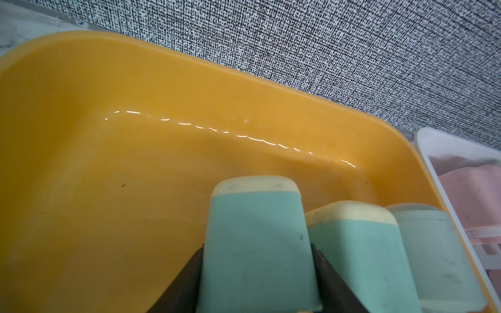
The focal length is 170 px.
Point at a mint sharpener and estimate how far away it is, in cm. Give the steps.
Pixel: (255, 217)
Edges: (204, 244), (310, 244)
Apparent size = 310 − 204 = 106 px
Physical size ≈ 4.6 cm
Distance = focal length × physical size ÷ apparent size = 170 × 4.6 ÷ 106 = 7.4 cm
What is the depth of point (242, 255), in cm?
7.3
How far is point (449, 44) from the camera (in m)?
0.274
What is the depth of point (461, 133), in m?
0.405
